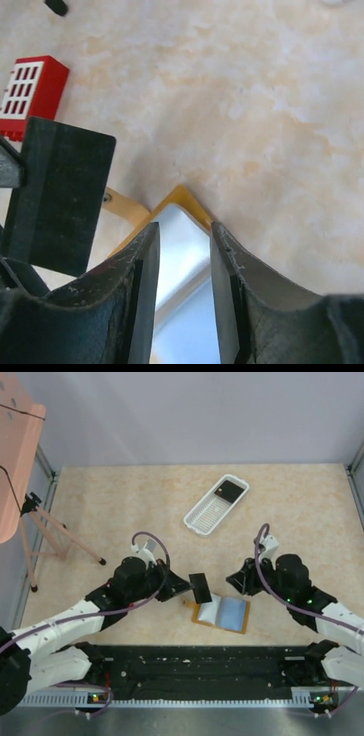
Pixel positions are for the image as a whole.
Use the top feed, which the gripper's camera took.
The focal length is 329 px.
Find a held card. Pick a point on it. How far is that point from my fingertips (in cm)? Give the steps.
Where the fingertips would meet: at (184, 229), depth ~ 14.9 cm
Held card: at (57, 197), depth ~ 18.9 cm
Ahead = object depth - fingertip depth = 18.9 - 14.9 = 4.0 cm
Right of the fingertips ~ -7.4 cm
Down from the fingertips ~ -1.3 cm
Distance = sqrt(ahead**2 + right**2 + down**2) = sqrt(4.0**2 + (-7.4)**2 + (-1.3)**2) = 8.5 cm
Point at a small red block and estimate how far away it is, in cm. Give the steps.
Pixel: (31, 86)
Opposite edges: (16, 141), (45, 55)
Size in the image = sqrt((45 - 16)**2 + (141 - 55)**2) = 91 px
True size ~ 10.5 cm
Distance from the camera = focal length * true size / size in the image = 329 * 10.5 / 91 = 38.0 cm
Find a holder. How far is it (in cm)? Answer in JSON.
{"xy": [186, 220], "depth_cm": 25.5}
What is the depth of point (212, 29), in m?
0.324
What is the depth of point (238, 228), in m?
0.261
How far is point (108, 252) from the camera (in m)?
0.310
